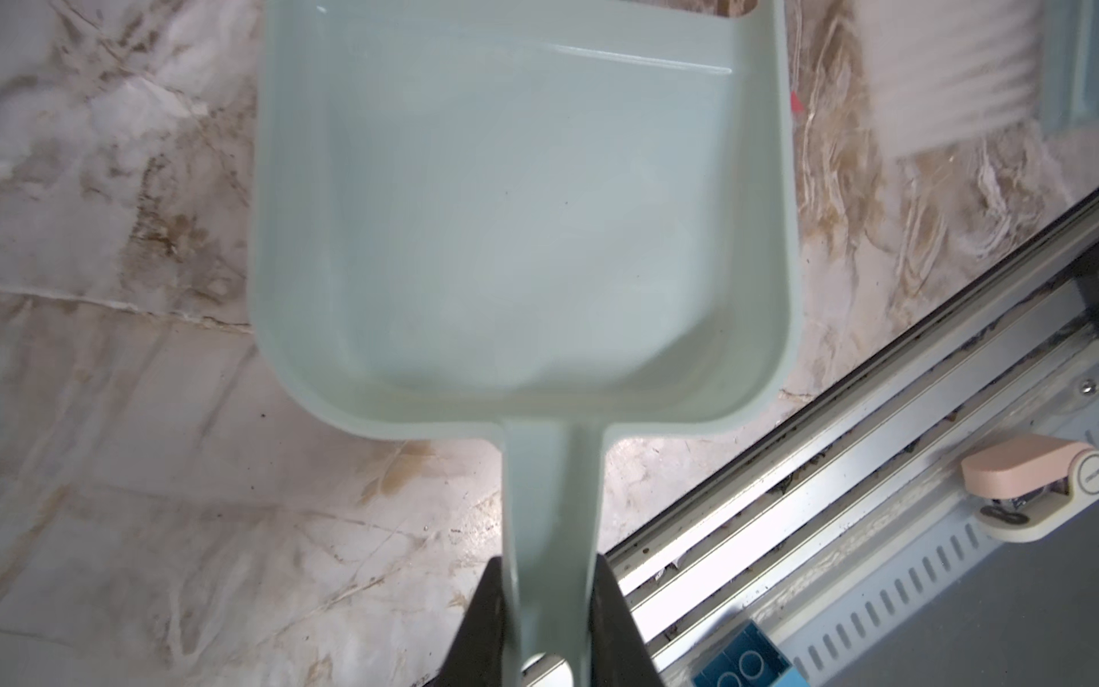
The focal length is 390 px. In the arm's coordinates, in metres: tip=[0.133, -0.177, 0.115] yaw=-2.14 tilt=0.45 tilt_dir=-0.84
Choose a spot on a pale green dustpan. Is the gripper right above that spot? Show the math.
Pale green dustpan: pixel (524, 227)
Where the gripper would land: (538, 586)
Error right in the picture ~ -0.002 m
Error up in the picture ~ 0.084 m
Picture right, in the arm's axes = (cos(yaw), sin(yaw)) = (cos(-2.14), sin(-2.14)) = (-0.539, -0.842)
Picture up, in the arm's axes = (-sin(yaw), cos(yaw)) = (0.842, -0.539)
Move = error right * picture right + error up * picture up = -0.002 * (-0.539, -0.842) + 0.084 * (0.842, -0.539) = (0.072, -0.044) m
Goal = tip + move = (0.133, -0.177) + (0.072, -0.044) = (0.205, -0.221) m
Distance to move = sqrt(0.072**2 + (-0.044)**2) = 0.084 m
Lined up (within 0.02 m)? 0.084 >= 0.02, so no
